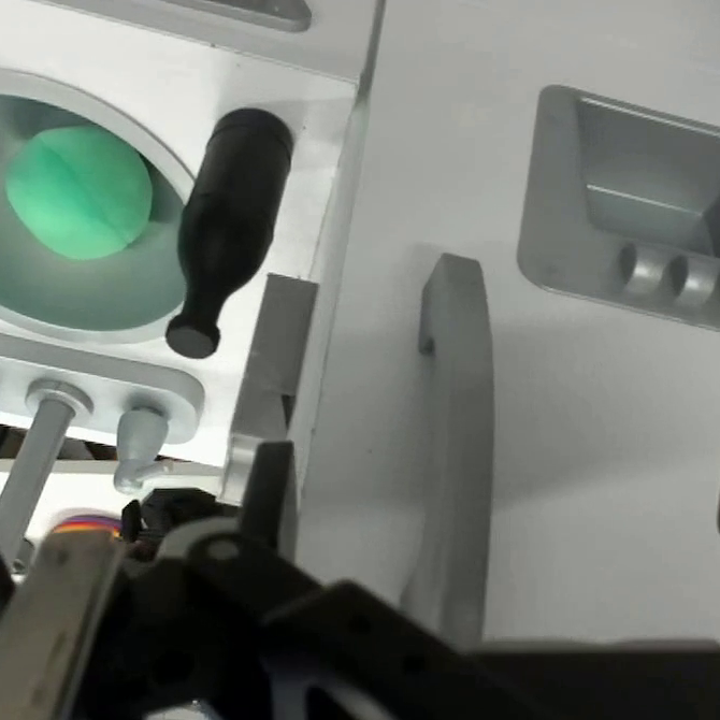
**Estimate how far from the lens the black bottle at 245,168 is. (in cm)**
29.1 centimetres

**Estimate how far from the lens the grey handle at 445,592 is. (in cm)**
16.5 centimetres

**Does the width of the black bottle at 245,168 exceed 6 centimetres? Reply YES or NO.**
NO

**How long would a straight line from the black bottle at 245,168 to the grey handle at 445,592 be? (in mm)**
188 millimetres

